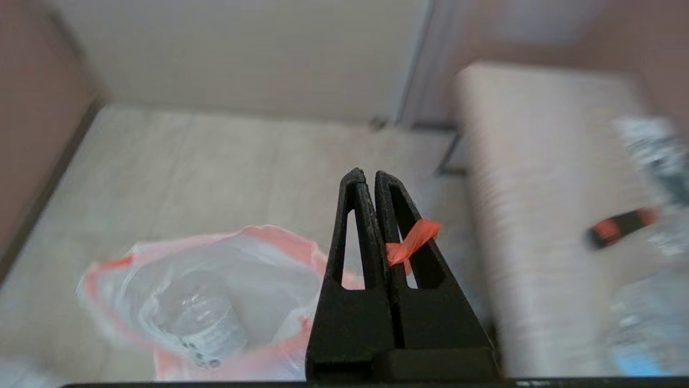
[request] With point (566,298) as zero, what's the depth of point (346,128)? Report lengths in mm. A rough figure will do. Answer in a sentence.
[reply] The depth gap between point (566,298) and the farther point (346,128) is 595 mm.
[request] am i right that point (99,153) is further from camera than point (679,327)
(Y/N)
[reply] Y
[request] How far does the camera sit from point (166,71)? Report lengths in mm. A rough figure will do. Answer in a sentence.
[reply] Along the camera's viewing axis, point (166,71) is 972 mm out.
